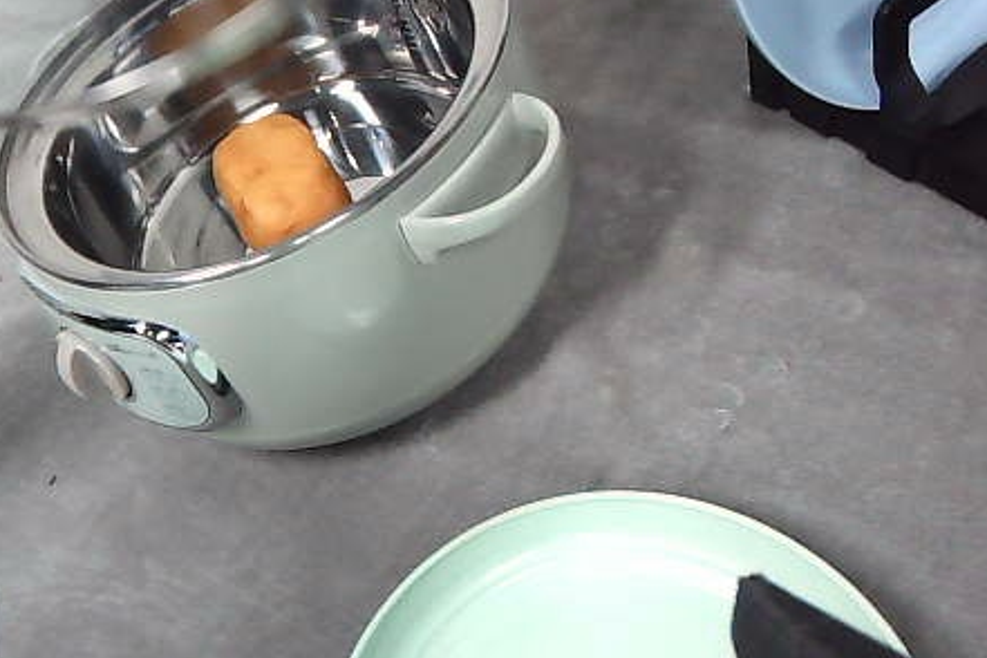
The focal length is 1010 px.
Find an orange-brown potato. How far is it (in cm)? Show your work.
Location: (280, 186)
Edges: (227, 200), (321, 153)
Apparent size = √((321 - 227)² + (200 - 153)²) = 105 px
Real size ≈ 4.7 cm
Depth = focal length × real size / apparent size = 1010 × 4.7 / 105 = 45.2 cm
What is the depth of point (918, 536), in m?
0.36
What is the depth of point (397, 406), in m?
0.43
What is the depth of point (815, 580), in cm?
34.1
